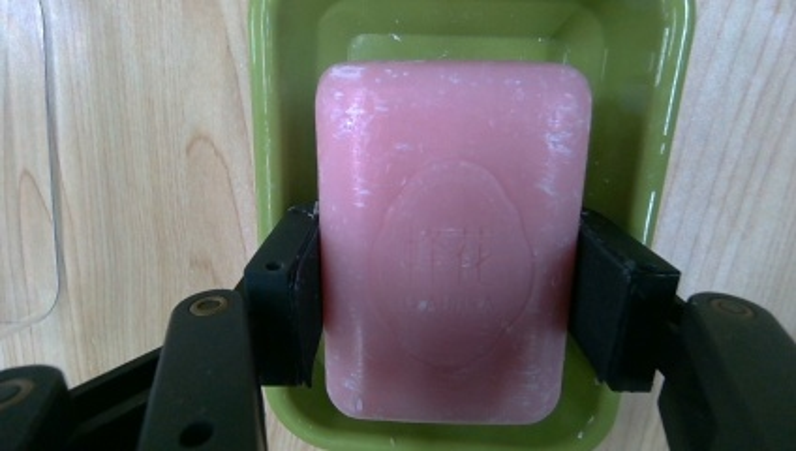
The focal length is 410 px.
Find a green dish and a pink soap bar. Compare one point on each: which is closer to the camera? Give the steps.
Green dish: at (620, 38), depth ≈ 9.4 cm
Pink soap bar: at (455, 138), depth ≈ 6.9 cm
Comparison: 6.9 < 9.4
Answer: pink soap bar
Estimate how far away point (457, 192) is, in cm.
7.0
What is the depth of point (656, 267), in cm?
6.6
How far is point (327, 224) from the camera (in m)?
0.077
